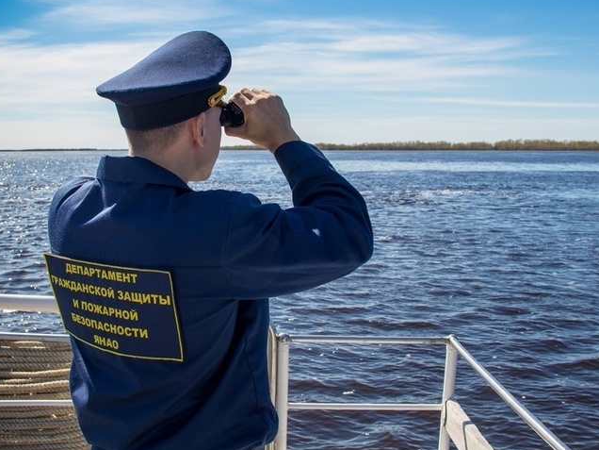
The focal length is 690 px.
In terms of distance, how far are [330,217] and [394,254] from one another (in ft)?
67.7

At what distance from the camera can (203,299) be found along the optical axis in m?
1.65

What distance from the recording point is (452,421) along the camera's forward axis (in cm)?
351

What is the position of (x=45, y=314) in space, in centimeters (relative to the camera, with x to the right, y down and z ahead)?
(-542, 191, 1477)

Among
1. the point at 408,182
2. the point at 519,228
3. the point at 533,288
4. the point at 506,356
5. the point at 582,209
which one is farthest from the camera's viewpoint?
the point at 408,182

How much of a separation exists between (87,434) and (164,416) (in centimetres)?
26

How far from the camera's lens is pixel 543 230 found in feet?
90.1

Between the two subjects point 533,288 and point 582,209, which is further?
point 582,209

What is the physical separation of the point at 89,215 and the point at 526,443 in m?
9.01

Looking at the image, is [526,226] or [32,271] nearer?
[32,271]

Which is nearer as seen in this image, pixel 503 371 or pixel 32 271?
pixel 503 371

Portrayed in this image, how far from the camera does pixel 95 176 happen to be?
178 cm

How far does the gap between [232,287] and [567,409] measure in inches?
399

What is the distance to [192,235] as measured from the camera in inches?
62.3

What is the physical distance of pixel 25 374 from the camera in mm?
3246

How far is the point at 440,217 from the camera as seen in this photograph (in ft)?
101

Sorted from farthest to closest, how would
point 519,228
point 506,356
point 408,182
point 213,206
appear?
point 408,182 → point 519,228 → point 506,356 → point 213,206

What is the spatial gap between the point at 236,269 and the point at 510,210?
34100 millimetres

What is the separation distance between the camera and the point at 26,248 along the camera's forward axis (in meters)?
23.4

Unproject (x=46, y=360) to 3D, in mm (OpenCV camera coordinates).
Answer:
(-1192, 639, 3257)

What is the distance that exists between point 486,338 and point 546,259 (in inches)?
356

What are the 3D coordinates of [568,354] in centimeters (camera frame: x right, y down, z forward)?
(496, 238, 1275)

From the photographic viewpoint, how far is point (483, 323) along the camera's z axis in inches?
573
